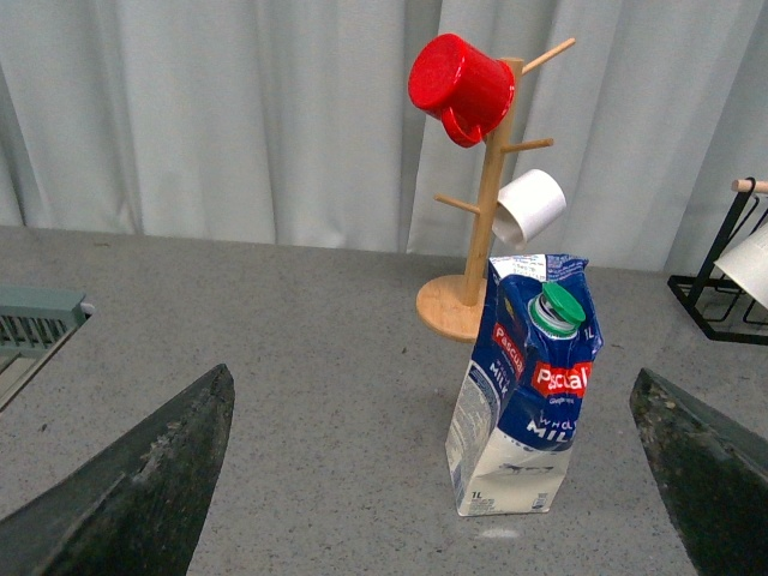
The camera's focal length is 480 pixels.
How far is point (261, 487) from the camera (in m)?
0.38
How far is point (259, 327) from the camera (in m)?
0.55
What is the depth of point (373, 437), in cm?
42.9
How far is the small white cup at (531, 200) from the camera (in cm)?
52.3
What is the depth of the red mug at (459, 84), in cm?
42.0
